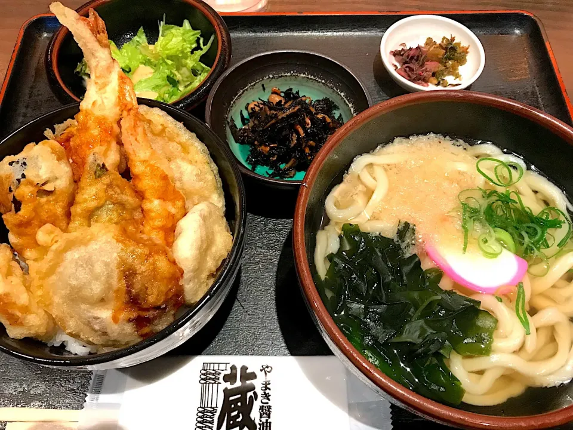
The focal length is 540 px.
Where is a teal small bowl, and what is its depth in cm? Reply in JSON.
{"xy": [283, 78], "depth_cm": 40.8}
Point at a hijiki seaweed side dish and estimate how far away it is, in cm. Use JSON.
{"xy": [285, 131], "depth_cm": 38.9}
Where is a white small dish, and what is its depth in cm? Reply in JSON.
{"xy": [436, 31], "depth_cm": 44.0}
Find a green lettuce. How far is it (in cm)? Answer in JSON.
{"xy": [163, 60], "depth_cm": 42.3}
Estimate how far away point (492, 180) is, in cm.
32.5
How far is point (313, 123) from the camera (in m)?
0.391
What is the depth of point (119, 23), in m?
0.427
